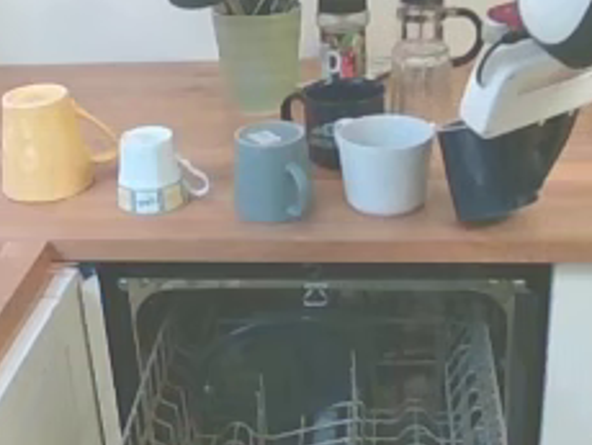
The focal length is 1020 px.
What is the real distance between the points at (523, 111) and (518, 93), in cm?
2.2
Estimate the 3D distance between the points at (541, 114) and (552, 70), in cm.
4.7
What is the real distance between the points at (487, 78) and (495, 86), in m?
0.010
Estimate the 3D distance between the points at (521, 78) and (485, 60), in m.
0.038
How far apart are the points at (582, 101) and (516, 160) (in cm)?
8.6
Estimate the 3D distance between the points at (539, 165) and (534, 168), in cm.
0.6
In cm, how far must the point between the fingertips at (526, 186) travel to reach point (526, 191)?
1.7
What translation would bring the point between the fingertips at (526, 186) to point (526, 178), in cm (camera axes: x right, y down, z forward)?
-0.8, -0.7, -2.6
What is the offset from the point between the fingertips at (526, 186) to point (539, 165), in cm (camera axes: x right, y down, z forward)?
0.3, -2.0, -3.2
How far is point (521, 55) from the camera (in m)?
0.858
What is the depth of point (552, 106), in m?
0.904
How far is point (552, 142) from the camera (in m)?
0.955
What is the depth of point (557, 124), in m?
0.942
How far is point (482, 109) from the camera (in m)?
0.868
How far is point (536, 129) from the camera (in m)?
0.927
